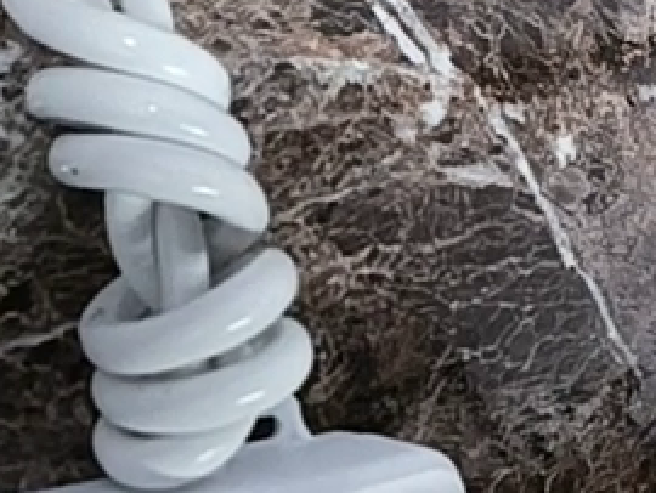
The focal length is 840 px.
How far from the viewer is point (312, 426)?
0.141 metres

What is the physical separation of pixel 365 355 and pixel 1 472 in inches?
2.66

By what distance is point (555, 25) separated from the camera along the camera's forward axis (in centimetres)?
19.2

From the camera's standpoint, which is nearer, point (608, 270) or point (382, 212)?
point (382, 212)

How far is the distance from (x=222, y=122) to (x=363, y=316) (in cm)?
5.6

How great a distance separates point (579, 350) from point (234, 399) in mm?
111

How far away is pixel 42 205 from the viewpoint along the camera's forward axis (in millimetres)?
116

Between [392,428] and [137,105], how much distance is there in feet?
0.267

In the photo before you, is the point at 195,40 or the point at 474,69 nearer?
the point at 195,40

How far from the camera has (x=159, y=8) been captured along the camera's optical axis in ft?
0.369

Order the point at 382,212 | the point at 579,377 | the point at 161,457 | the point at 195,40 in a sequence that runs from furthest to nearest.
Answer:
the point at 579,377 → the point at 382,212 → the point at 195,40 → the point at 161,457

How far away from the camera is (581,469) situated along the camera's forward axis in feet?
0.608

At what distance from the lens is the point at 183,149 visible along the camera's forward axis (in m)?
0.101

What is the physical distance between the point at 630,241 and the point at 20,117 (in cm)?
15.0

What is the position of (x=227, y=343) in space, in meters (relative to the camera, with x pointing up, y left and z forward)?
(-0.012, 0.012, 0.100)

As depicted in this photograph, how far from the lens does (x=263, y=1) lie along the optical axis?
14.3cm

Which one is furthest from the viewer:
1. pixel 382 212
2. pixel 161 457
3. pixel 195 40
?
pixel 382 212

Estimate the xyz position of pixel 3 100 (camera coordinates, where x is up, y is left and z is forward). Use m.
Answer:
(0.022, 0.046, 0.114)

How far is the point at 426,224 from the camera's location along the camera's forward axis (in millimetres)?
160

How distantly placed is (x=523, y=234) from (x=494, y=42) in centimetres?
4.2

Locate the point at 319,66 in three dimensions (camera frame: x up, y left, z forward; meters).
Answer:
(0.032, 0.001, 0.149)

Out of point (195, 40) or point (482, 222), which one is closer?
point (195, 40)

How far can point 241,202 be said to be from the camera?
106 millimetres
